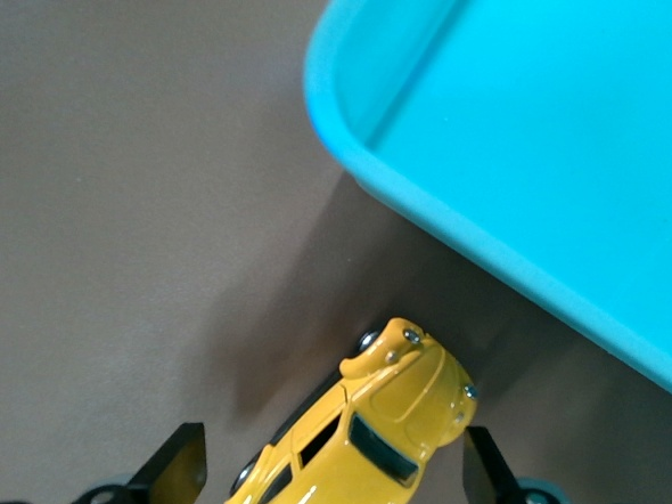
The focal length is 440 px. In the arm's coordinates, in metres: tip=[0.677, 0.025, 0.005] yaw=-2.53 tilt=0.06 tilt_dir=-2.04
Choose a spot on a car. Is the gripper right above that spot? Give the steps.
Car: at (354, 456)
Going straight down, the gripper lands at: (338, 436)
Error right in the image ≈ 0.006 m
Error up in the image ≈ 0.005 m (measured in the arm's xy plane; from this camera angle, the point appears below the landing spot)
Image right, in the arm's axes = (cos(yaw), sin(yaw)) = (cos(-2.53), sin(-2.53)) = (-0.819, -0.574)
Image up, in the arm's axes = (-sin(yaw), cos(yaw)) = (0.574, -0.819)
Move = error right × image right + error up × image up = 0.006 × (-0.819, -0.574) + 0.005 × (0.574, -0.819) = (-0.002, -0.008) m
Target = tip + move = (0.677, 0.025) + (-0.002, -0.008) = (0.675, 0.017) m
Length of the move = √((-0.002)² + (-0.008)²) = 0.008 m
Lined up (within 0.02 m)? 0.008 < 0.02, so yes
